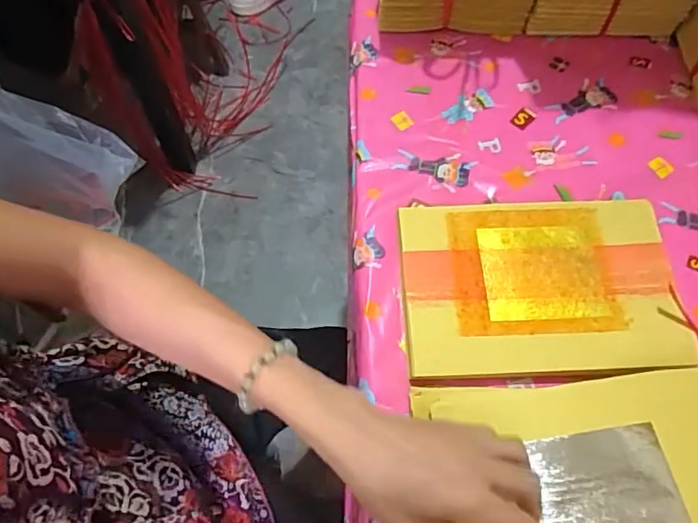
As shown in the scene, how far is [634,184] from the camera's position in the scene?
525 mm

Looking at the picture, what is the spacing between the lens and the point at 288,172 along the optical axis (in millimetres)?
1420

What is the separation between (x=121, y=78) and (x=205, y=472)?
1014 mm

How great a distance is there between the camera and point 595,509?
36.8cm

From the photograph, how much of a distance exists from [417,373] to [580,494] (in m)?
0.144

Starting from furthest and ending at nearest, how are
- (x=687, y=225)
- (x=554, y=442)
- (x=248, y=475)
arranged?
(x=248, y=475), (x=687, y=225), (x=554, y=442)

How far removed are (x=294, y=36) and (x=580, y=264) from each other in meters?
1.440

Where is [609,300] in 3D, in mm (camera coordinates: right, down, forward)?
(224, 34, 457)

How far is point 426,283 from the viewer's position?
459 millimetres

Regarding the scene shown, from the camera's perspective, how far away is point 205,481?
537 mm

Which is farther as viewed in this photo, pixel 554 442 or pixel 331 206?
pixel 331 206

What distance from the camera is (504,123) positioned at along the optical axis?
0.554 metres

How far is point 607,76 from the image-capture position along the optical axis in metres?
0.578

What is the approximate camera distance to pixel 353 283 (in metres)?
0.483

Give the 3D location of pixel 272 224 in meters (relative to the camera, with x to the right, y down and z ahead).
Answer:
(-0.203, -0.097, 1.371)

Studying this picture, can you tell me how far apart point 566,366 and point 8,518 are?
1.302 ft

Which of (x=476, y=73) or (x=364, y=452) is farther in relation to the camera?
(x=476, y=73)

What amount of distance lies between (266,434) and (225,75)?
1.261 metres

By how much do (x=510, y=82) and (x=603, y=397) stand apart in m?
0.343

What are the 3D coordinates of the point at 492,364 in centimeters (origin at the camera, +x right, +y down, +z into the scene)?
(11.7, 8.5, 42.7)

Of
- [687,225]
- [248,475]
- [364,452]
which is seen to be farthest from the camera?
[248,475]

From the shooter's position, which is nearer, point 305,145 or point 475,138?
point 475,138

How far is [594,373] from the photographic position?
1.386ft
